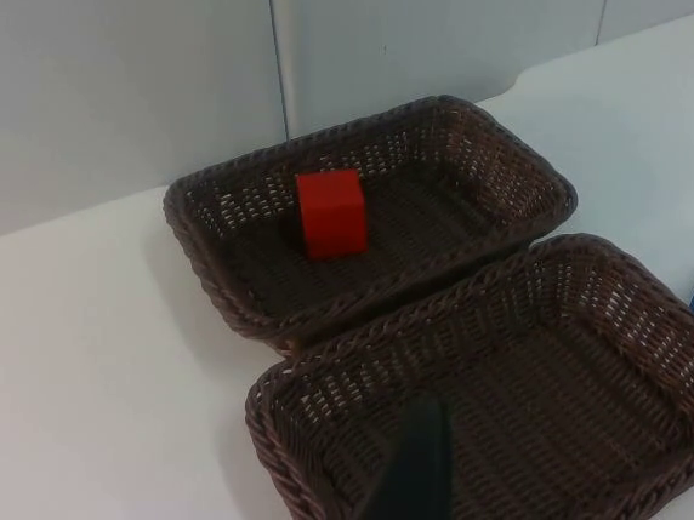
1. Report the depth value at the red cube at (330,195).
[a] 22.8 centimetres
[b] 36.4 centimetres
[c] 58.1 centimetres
[c] 58.1 centimetres
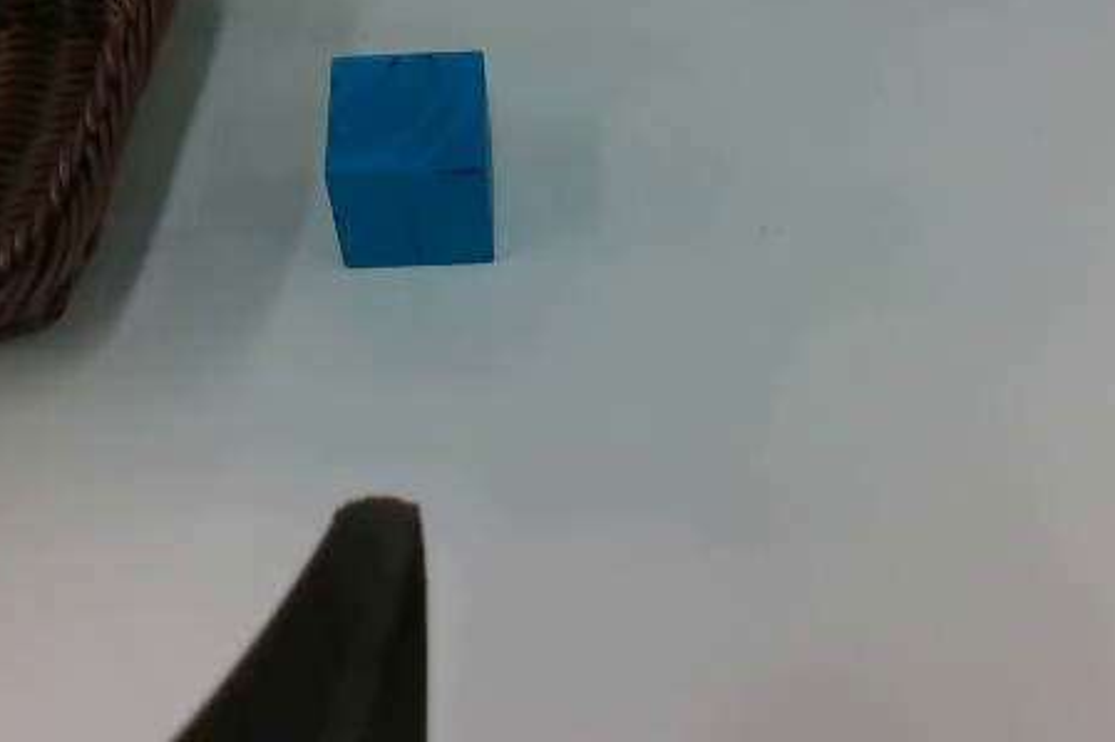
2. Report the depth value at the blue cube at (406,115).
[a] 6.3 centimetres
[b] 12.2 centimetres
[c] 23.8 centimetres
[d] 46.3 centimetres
[d] 46.3 centimetres
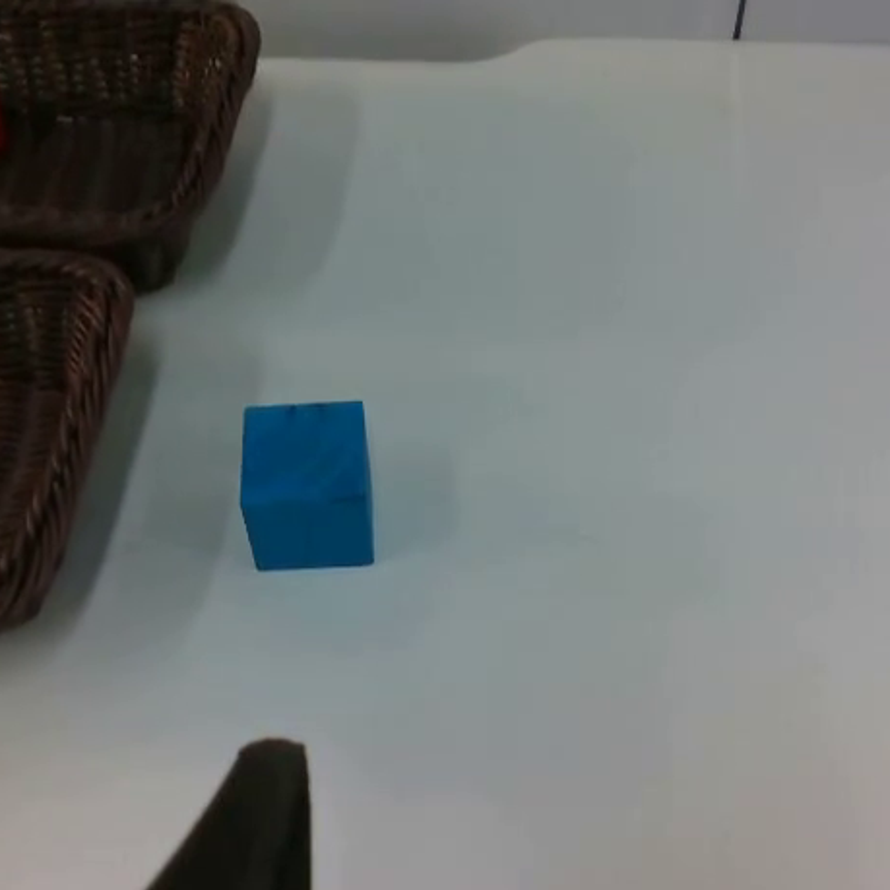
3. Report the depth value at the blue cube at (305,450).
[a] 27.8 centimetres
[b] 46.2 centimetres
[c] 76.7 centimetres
[b] 46.2 centimetres
